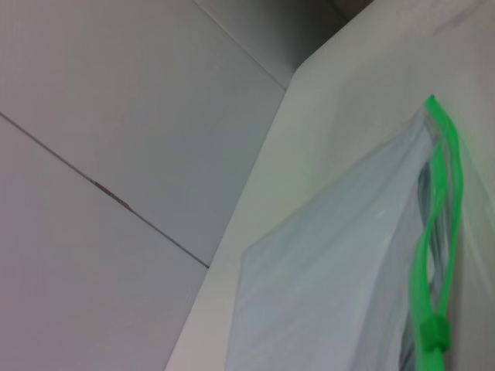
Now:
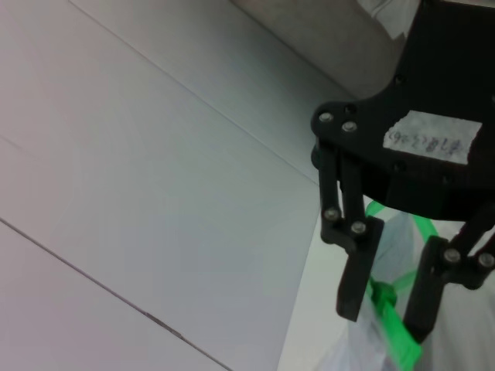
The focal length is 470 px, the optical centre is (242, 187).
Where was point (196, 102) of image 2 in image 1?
out of view
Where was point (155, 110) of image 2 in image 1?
out of view
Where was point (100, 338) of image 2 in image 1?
[47, 199]
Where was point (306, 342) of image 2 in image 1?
[248, 223]
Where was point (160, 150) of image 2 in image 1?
[119, 24]
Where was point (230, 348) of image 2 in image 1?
[176, 223]
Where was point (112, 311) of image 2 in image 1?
[60, 177]
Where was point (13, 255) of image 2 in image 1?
out of view
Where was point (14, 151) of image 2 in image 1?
out of view
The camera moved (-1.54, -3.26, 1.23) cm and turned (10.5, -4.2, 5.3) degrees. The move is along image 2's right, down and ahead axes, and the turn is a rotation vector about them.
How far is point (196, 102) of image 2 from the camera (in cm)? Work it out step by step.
Match in image 1: out of view, so can't triangulate
Depth ≈ 78.0 cm
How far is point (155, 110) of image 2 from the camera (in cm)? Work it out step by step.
Match in image 1: out of view, so can't triangulate
Depth ≈ 71.4 cm
